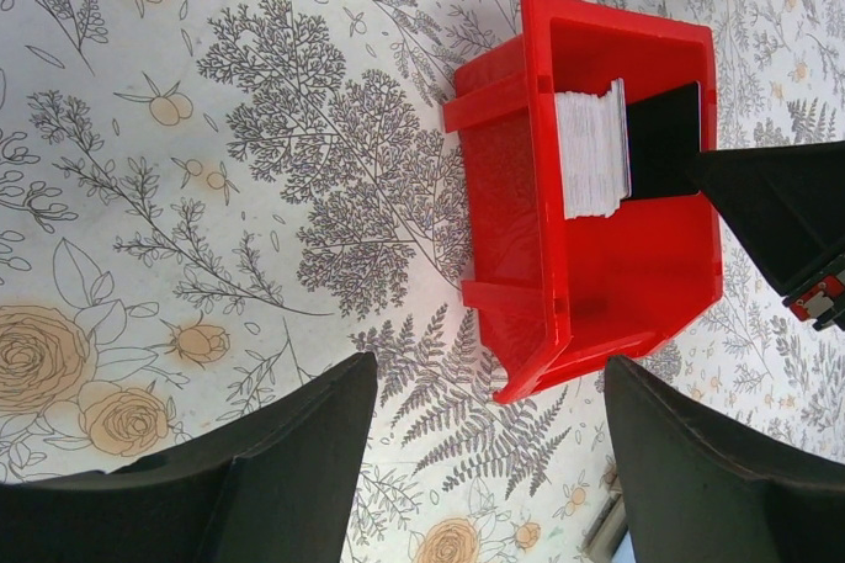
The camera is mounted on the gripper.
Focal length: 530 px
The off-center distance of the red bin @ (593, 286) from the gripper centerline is 6.1 cm right.
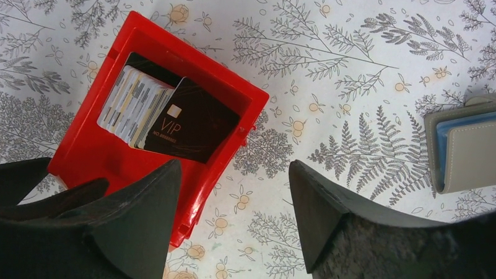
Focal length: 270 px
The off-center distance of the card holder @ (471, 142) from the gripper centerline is 21.7 cm right.
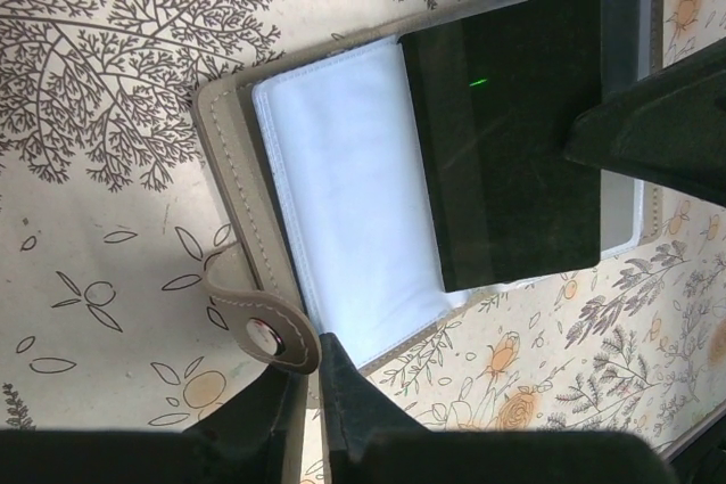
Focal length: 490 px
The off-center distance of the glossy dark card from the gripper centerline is 5.4 cm right.
